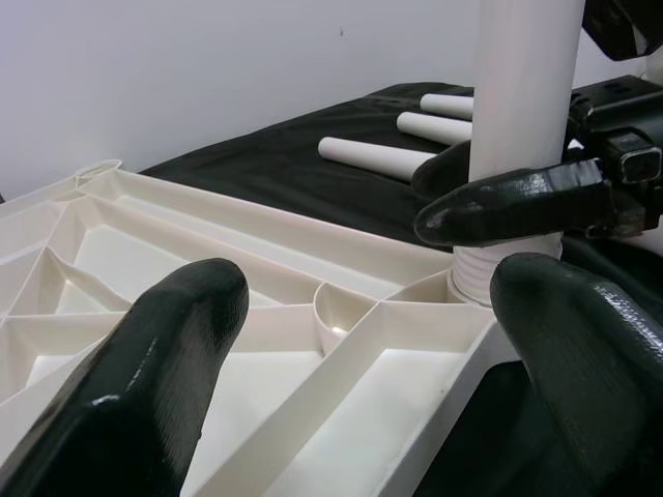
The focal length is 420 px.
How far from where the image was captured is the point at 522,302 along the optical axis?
0.089m

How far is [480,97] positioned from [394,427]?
126mm

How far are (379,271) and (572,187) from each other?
0.117 metres

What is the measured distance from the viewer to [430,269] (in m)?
0.213

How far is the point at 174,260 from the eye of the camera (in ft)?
1.015

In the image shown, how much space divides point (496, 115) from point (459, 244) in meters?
0.047

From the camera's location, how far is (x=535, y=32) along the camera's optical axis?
5.08 inches

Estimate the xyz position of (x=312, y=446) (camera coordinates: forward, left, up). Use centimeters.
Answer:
(15.9, 0.8, -7.6)

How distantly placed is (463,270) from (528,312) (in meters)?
0.093

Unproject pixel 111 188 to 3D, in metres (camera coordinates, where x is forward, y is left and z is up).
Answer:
(0.428, 0.228, 0.061)

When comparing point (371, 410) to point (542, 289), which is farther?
point (371, 410)

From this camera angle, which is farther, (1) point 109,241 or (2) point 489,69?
(1) point 109,241

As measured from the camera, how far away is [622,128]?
14.3cm

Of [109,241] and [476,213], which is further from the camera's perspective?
[109,241]

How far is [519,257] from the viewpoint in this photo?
0.094 meters

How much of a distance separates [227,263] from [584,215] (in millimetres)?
121

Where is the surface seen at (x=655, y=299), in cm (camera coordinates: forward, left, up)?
(20.1, -15.7, -2.5)

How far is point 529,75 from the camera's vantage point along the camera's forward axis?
13.4 cm

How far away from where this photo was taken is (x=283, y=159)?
1.601ft

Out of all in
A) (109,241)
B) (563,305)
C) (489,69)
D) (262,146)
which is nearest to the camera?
(563,305)

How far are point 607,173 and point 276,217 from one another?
197mm

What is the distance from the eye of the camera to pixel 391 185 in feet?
1.221

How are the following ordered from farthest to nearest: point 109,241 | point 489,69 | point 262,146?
point 262,146 → point 109,241 → point 489,69
